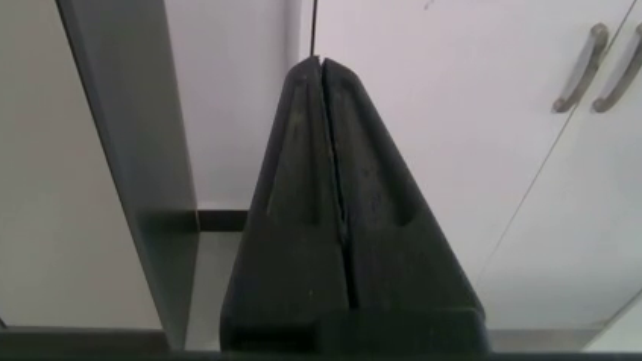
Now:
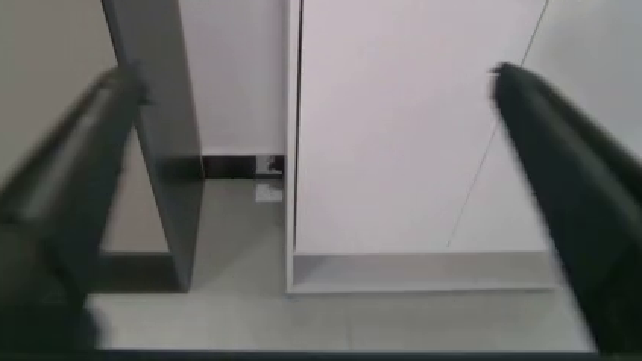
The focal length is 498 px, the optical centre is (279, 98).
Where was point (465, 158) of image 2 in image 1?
[473, 252]
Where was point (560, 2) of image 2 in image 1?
[585, 117]
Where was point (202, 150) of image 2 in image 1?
[197, 205]
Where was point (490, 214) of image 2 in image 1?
[497, 299]
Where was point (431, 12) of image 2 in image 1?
[446, 126]
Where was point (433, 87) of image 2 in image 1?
[444, 191]
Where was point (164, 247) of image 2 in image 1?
[156, 325]
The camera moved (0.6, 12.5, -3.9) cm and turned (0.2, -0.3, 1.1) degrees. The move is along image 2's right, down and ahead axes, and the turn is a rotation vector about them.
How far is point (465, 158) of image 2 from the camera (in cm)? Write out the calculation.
Match in image 1: (473, 252)
Lens distortion: small
Without the rotation = (473, 252) rotated by (-0.2, 0.3, -1.1) degrees = (479, 250)
Disparity in y = 250 - 158 = 92 px
Pixels from centre = 250 - 98 = 152 px
Depth = (focal length × move down - pixels from centre × move ahead) / disparity = (498 × 12.5 - 152 × (-3.9)) / 92 = (6225 - (-592.8)) / 92 = 6817.8 / 92 = 74.1 cm
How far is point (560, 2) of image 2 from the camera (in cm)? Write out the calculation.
Match in image 1: (585, 117)
Lens distortion: small
Without the rotation = (585, 117) rotated by (-0.2, 0.3, -1.1) degrees = (589, 113)
Disparity in y = 113 - 2 = 111 px
Pixels from centre = 113 - 98 = 15 px
Depth = (focal length × move down - pixels from centre × move ahead) / disparity = (498 × 12.5 - 15 × (-3.9)) / 111 = (6225 - (-58.5)) / 111 = 6283.5 / 111 = 56.6 cm
